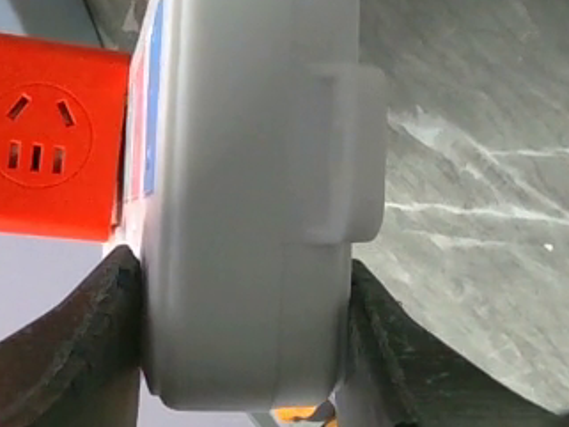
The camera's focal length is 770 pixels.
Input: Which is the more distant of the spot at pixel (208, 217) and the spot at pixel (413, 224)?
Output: spot at pixel (413, 224)
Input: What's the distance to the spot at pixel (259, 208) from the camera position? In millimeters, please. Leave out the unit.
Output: 117
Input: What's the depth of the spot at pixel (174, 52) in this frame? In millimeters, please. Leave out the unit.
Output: 116
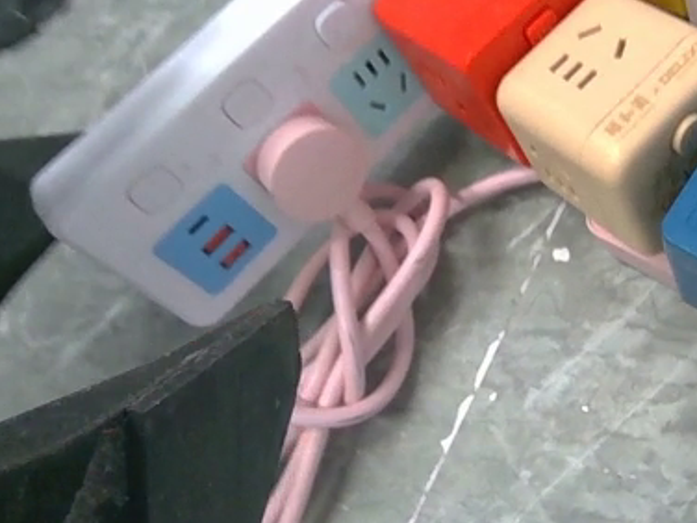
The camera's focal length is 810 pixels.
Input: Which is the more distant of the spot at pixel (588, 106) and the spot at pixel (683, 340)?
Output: spot at pixel (683, 340)
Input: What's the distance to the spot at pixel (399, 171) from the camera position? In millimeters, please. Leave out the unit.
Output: 359
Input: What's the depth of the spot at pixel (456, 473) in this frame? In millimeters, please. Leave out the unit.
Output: 304
